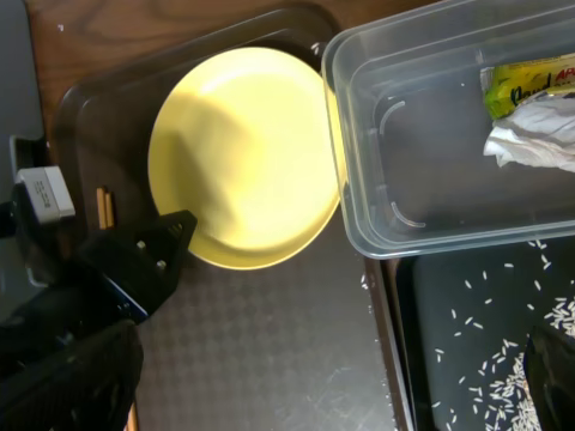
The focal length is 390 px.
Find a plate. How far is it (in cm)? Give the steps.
Position in the image: (242, 163)
Edges: (224, 53), (255, 267)
Span in pixels = √((255 - 224)² + (267 - 53)²) = 216 px
Real span ≈ 18.8 cm
Distance from the camera = focal length · real span / span in pixels = 390 · 18.8 / 216 = 33.9 cm
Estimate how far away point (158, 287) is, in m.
0.27
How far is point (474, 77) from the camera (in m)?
0.29
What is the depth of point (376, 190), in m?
0.30
